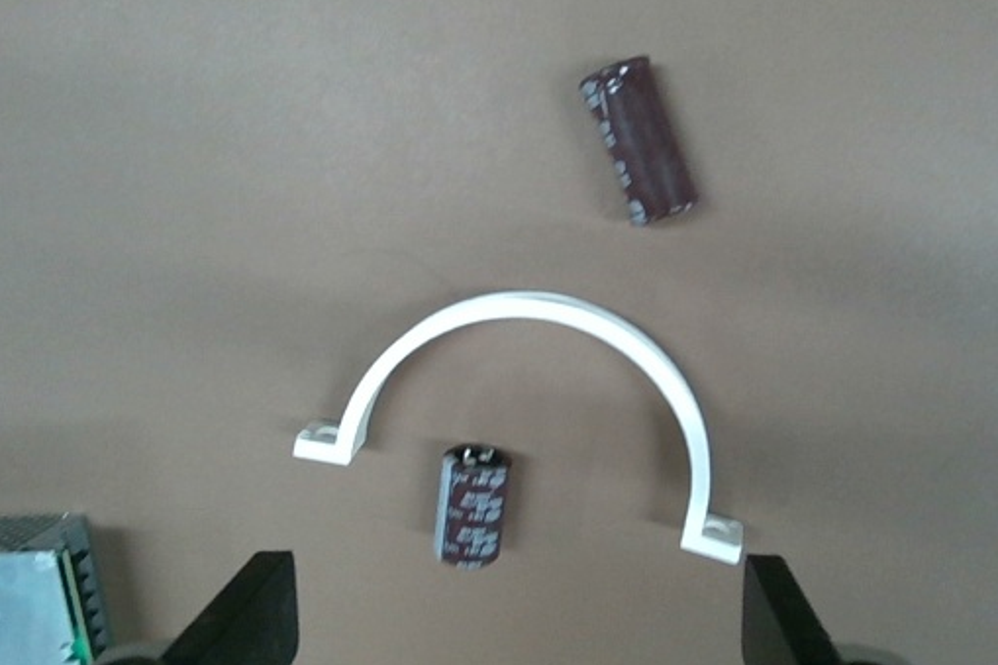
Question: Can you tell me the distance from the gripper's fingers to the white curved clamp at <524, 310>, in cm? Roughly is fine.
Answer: That's about 16 cm.

